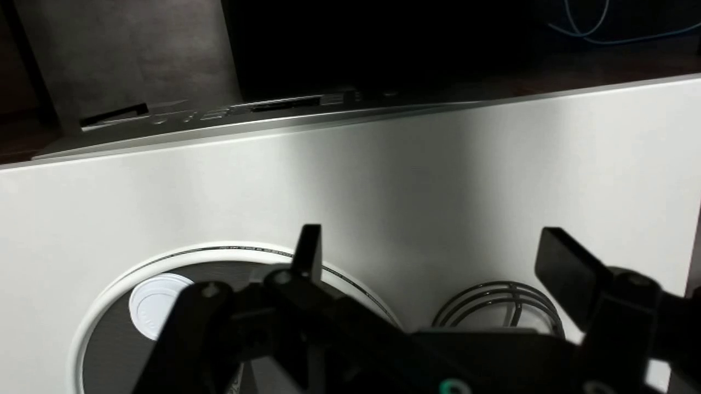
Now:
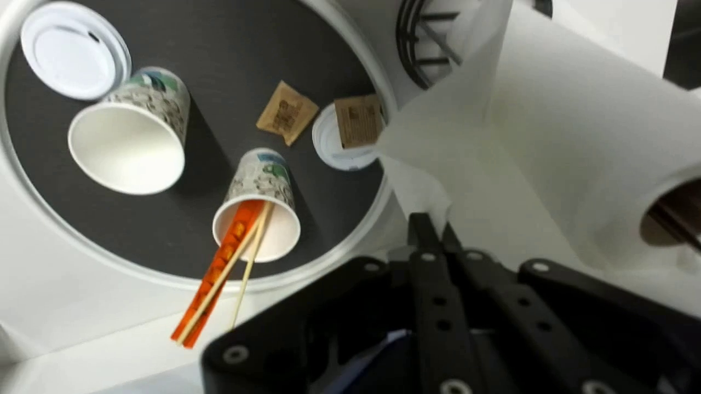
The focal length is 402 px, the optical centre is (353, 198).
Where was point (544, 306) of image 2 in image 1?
on the gripper
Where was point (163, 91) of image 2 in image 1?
hidden
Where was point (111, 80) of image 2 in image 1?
hidden
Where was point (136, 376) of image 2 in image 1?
out of view
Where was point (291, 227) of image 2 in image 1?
out of view
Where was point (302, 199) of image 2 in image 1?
out of view
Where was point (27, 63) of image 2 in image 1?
[127, 305]
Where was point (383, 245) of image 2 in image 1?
out of view
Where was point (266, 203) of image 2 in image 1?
out of view
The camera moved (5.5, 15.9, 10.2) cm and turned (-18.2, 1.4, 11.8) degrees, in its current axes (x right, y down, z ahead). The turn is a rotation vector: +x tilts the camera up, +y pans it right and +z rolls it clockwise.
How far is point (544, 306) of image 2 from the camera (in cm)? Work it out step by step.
Same point in image 1: it moves with the camera, so can't triangulate
Depth by eye: about 9.6 cm
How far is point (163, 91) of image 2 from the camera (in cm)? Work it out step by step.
Same point in image 1: hidden, so can't triangulate
Depth by eye: about 37.8 cm
